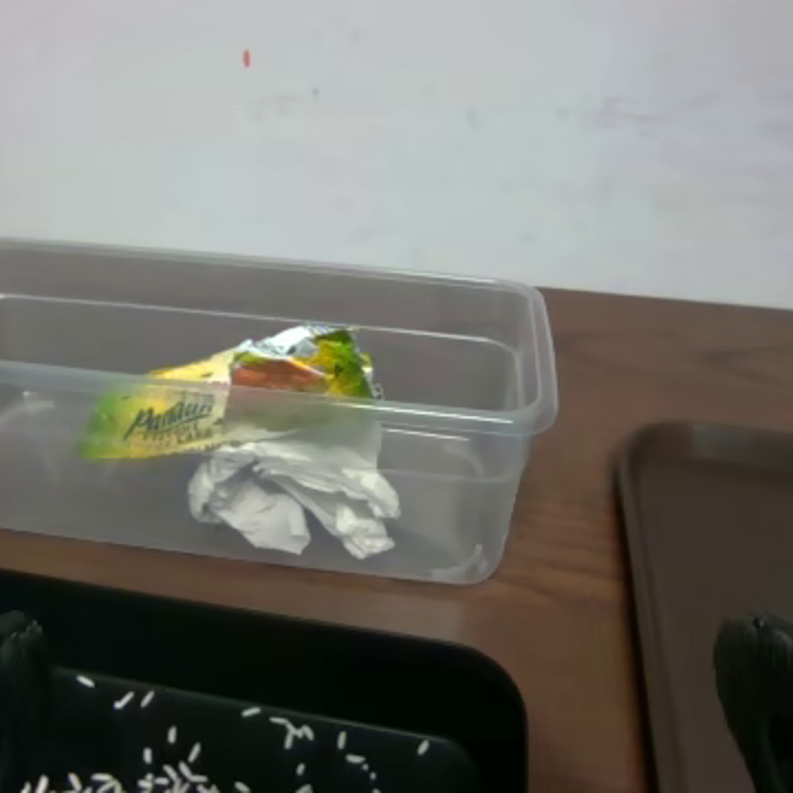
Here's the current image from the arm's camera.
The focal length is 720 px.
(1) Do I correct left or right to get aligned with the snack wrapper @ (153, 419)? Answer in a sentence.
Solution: In the photo, the snack wrapper @ (153, 419) is found to the left of the gripper.
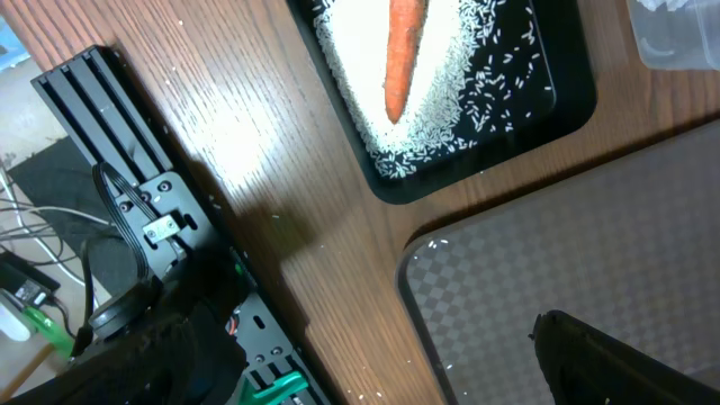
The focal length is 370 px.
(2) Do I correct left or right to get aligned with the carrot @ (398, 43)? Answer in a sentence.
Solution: In the photo, the carrot @ (398, 43) is found to the right of the gripper.
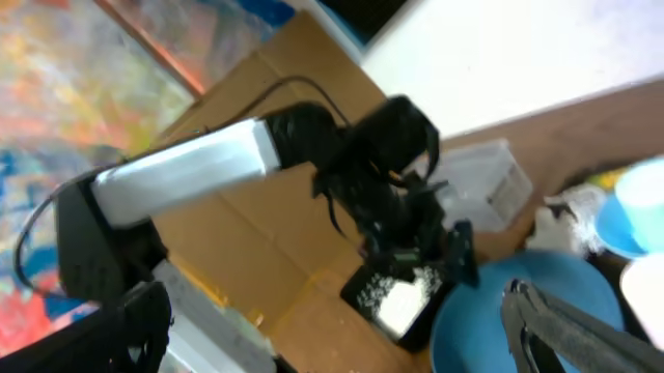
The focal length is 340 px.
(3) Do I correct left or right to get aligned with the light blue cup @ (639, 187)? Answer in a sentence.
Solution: In the photo, the light blue cup @ (639, 187) is found to the right of the gripper.
